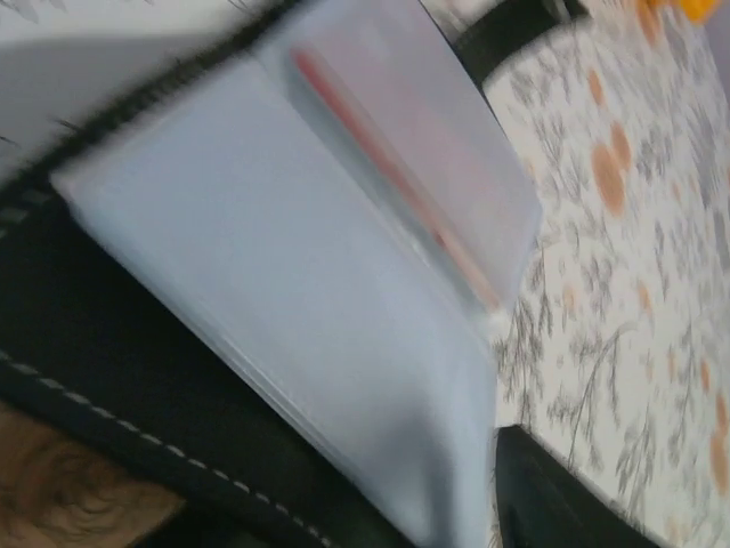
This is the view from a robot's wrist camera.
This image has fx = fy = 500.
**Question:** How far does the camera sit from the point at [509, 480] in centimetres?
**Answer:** 7.5

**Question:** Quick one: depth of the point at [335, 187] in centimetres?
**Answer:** 10.4

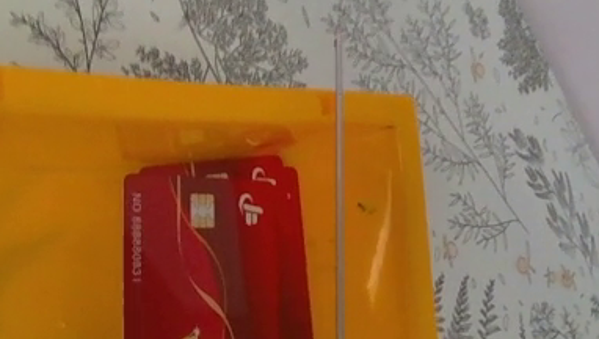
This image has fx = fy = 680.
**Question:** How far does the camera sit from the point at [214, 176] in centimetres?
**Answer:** 22.6

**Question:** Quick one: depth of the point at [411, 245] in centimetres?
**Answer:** 20.5

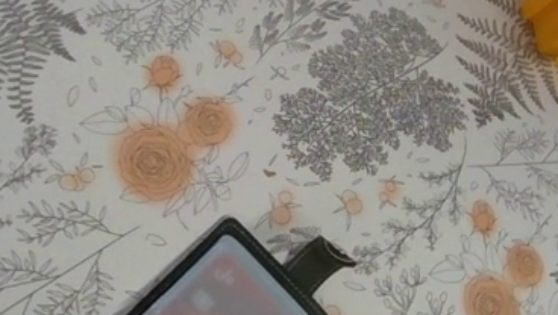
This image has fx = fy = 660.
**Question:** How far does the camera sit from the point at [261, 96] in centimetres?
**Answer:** 39.8

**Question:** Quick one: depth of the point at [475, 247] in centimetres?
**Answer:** 41.9

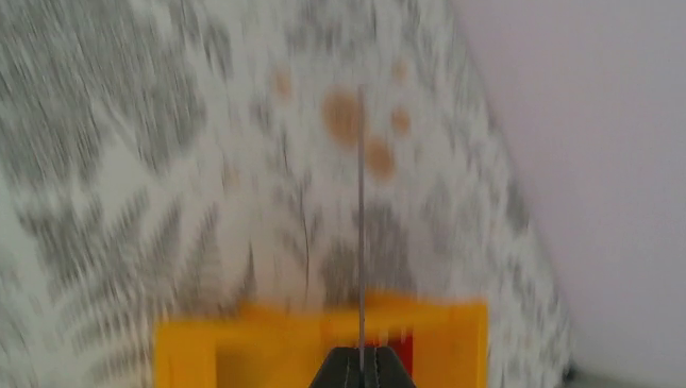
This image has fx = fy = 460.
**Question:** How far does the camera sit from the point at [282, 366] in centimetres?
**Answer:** 27.0

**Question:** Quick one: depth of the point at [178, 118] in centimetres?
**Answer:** 24.1

